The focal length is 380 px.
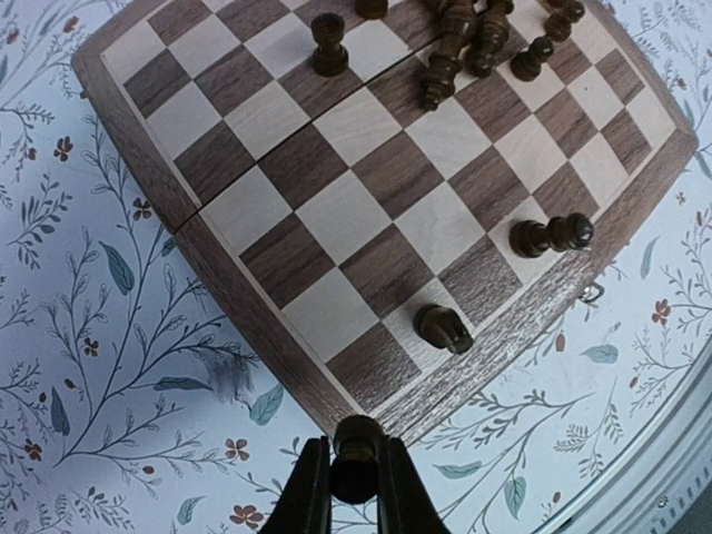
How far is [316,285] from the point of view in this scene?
0.524 ft

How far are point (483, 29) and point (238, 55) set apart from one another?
4.70 inches

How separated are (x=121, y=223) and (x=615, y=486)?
0.355 meters

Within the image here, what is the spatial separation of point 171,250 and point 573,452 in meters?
0.261

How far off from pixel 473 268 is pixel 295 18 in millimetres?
150

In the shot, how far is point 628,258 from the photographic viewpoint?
0.622 ft

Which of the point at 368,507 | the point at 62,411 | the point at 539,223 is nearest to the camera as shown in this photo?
the point at 368,507

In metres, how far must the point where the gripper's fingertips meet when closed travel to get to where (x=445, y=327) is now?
0.053

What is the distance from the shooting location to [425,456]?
0.603 feet

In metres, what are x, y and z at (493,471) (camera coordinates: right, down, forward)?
(0.080, 0.120, 0.184)

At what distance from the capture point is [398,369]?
16.0cm

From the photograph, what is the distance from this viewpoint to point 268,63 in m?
0.162

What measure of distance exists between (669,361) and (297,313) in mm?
243

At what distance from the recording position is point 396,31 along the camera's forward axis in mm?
164

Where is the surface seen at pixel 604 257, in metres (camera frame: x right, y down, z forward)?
(0.128, -0.002, 0.164)

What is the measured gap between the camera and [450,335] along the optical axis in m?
0.124

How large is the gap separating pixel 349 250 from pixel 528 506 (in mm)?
192

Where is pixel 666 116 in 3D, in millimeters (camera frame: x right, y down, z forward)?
(195, -90, 168)

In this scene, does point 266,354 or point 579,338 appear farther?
point 579,338

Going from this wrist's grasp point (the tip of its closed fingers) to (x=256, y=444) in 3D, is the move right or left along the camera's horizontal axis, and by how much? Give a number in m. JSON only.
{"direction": "left", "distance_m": 0.052}

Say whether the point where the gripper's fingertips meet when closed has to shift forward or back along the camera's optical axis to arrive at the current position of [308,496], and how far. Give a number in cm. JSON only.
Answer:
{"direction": "back", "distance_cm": 2.9}

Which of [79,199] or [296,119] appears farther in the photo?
[79,199]

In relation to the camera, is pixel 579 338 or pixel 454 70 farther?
pixel 579 338

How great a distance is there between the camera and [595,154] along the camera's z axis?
0.165 metres

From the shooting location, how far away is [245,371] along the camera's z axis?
0.601 feet

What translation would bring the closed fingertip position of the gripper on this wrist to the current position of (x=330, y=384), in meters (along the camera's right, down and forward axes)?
(-0.010, 0.001, 0.065)

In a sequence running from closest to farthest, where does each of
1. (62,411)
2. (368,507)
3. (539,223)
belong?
(368,507), (539,223), (62,411)
